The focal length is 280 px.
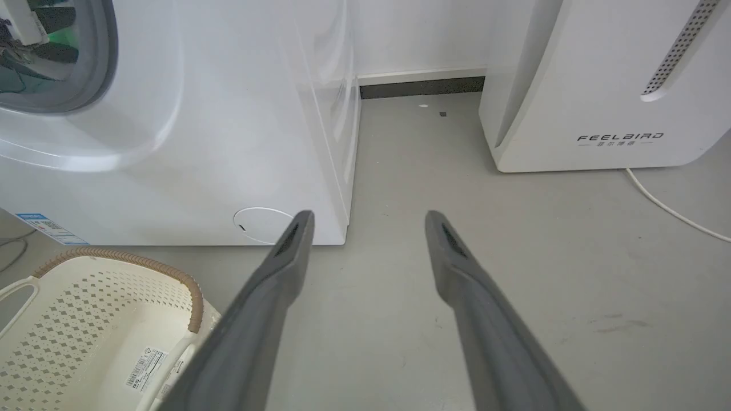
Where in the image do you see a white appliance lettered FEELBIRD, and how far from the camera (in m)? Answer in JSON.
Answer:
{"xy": [571, 85], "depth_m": 0.403}

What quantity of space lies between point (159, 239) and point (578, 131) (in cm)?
76.8

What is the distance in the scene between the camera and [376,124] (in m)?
0.757

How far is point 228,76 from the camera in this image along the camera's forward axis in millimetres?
254

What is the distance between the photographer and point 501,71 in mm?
506

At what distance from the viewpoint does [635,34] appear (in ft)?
1.103

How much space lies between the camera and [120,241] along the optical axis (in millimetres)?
532

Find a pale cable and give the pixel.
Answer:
(667, 208)

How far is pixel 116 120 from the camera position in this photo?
32.5 cm

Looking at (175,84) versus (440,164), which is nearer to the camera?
(175,84)

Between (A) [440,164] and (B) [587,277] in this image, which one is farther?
(A) [440,164]

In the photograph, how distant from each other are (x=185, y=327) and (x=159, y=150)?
296 millimetres

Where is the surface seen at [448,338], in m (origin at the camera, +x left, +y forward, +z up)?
(-0.122, 0.406, -0.198)

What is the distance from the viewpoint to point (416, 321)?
1.399ft

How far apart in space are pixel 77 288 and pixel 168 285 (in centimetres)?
16.6

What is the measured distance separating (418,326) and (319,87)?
365 mm

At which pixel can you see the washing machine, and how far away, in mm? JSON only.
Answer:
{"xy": [228, 142], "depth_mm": 316}

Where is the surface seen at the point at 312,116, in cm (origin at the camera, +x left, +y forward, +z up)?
(5.8, 31.2, 9.6)

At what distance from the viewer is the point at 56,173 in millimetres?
375

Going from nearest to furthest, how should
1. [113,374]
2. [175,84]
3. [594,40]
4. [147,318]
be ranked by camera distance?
[175,84] < [594,40] < [113,374] < [147,318]
